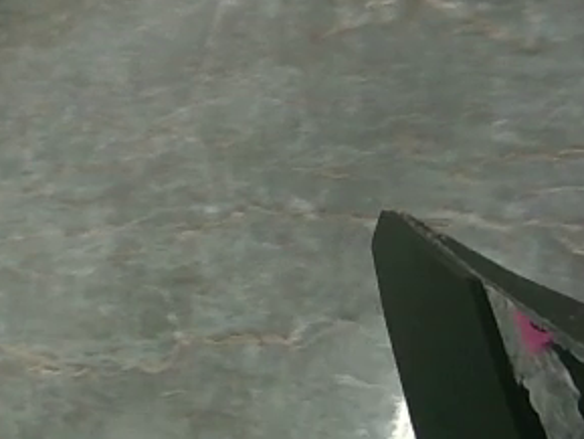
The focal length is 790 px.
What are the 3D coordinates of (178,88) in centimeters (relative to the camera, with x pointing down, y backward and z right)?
(-6.0, -35.4, -5.2)

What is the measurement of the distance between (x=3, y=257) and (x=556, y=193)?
0.865ft

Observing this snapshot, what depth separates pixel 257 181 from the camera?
1.061 feet

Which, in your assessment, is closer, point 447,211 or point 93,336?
point 447,211

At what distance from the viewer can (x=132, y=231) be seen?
1.153ft

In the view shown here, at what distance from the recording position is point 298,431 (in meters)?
0.294

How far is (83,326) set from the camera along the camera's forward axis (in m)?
0.355

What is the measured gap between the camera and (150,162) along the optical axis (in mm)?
354

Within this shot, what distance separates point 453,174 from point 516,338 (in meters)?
0.189

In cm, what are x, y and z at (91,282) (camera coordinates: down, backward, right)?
(2.9, -35.8, -9.1)

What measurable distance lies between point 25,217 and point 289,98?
15.8 centimetres

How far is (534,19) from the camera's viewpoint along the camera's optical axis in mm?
279

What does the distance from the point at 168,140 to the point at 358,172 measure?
0.314 ft

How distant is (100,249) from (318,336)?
0.118 meters

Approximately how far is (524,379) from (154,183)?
270mm

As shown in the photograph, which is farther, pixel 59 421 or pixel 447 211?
pixel 59 421

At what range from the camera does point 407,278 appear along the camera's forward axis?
0.456 ft

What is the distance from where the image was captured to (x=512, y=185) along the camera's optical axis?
27.3cm

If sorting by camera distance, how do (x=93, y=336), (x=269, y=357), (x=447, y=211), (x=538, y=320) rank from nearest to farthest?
(x=538, y=320) → (x=447, y=211) → (x=269, y=357) → (x=93, y=336)

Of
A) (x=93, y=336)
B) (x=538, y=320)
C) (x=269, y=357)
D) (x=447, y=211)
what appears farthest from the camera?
(x=93, y=336)

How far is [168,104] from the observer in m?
0.356

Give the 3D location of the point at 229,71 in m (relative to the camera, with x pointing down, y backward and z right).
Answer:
(-0.064, -0.342, -0.027)
